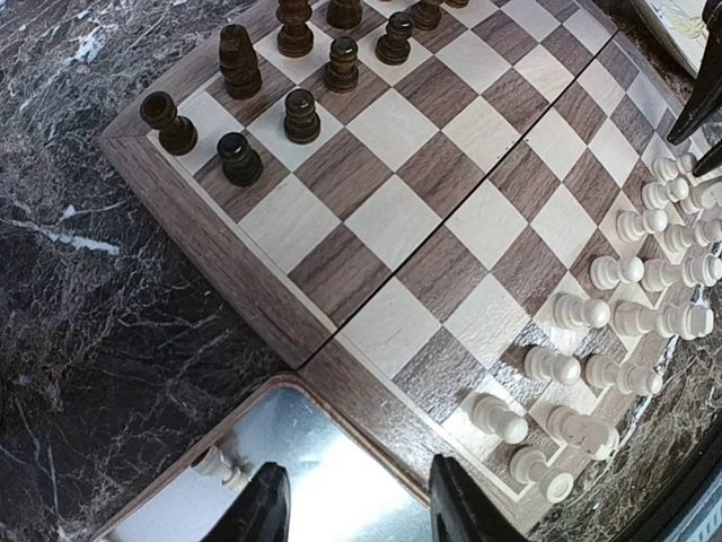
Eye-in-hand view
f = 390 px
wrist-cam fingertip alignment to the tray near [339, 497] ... Left 0.9 cm, then down 8.1 cm
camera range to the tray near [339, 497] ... 16.8 cm
